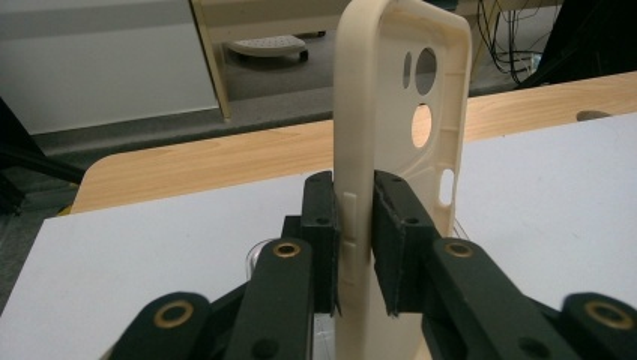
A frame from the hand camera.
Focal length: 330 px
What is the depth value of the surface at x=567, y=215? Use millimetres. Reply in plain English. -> It's roughly 248 millimeters from the lens.
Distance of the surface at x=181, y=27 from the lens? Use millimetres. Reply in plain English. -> Approximately 1092 millimeters.
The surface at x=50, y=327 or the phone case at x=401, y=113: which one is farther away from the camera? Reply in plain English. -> The farther one is the surface at x=50, y=327.
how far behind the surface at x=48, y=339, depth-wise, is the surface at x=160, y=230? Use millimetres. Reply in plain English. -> 54 millimeters farther.
